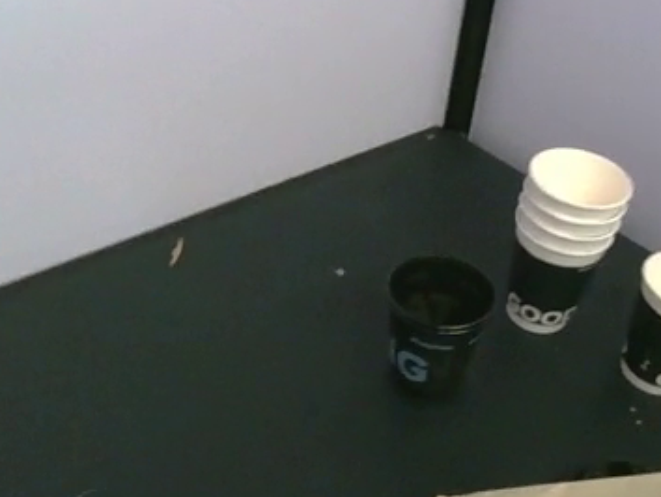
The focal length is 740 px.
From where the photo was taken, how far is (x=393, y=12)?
0.861 metres

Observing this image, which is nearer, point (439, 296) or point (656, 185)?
point (439, 296)

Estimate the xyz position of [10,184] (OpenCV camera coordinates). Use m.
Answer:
(-0.273, -0.054, 0.671)

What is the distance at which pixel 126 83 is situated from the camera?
0.694 meters

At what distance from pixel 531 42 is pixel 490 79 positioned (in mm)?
85

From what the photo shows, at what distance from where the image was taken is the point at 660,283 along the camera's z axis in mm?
589

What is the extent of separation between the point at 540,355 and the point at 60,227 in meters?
0.464

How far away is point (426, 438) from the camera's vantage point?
57.6 cm

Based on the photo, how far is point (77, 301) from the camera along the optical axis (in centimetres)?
68.3

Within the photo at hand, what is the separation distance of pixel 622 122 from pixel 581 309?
0.258 meters

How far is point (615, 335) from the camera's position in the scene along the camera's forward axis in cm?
67.9

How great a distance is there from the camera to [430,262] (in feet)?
1.985

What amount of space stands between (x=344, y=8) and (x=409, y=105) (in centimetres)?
19.5

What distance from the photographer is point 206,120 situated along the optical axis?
2.523ft

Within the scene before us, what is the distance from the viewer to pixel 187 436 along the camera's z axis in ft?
1.872

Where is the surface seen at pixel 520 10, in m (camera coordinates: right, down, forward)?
(0.233, -0.291, 0.894)

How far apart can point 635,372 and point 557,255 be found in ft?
0.432

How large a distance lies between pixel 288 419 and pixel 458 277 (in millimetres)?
180

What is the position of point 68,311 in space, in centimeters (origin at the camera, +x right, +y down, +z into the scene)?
(-22.9, 5.6, 67.4)

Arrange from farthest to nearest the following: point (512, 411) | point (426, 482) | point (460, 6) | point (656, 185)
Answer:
1. point (460, 6)
2. point (656, 185)
3. point (512, 411)
4. point (426, 482)

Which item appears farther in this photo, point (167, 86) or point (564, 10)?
point (564, 10)

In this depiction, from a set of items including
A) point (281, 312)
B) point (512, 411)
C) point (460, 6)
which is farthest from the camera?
point (460, 6)

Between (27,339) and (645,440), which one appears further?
(27,339)
